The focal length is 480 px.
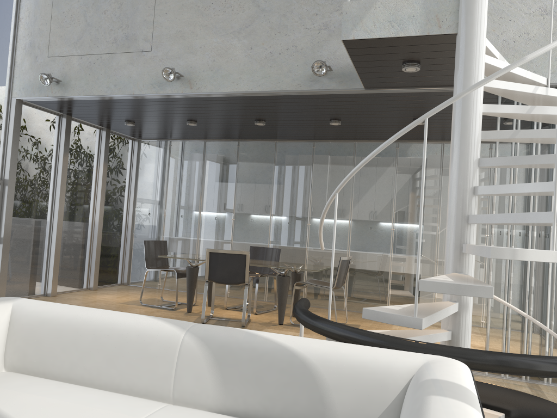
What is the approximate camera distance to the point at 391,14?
3608 millimetres

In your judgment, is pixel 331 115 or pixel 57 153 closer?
pixel 331 115

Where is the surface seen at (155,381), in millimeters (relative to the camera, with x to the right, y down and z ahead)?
(-582, 813, 2278)

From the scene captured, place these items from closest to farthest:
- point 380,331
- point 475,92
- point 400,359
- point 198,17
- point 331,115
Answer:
point 400,359 < point 380,331 < point 475,92 < point 198,17 < point 331,115

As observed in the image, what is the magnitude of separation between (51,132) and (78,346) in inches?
216

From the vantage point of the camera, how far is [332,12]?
5.05m

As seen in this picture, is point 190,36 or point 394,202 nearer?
point 190,36

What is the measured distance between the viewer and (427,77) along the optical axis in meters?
4.43

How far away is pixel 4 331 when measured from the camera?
2.59m

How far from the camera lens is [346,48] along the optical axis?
152 inches

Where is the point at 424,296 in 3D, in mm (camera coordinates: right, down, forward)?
(2191, 1318, 7238)

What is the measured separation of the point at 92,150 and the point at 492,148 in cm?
624

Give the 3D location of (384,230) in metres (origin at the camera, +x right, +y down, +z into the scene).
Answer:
(1.64, 0.33, 7.44)

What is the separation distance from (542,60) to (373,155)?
2.68m

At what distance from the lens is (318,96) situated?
5.30 metres

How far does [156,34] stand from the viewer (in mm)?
5711

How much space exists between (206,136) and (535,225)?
613 cm

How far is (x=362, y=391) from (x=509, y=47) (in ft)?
12.6

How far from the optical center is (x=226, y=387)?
2.17 m

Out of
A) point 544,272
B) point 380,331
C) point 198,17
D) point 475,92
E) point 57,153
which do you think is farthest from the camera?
point 57,153

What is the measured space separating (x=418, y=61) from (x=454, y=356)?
263 cm

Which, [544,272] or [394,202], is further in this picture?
[394,202]

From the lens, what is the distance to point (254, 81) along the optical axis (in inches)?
208
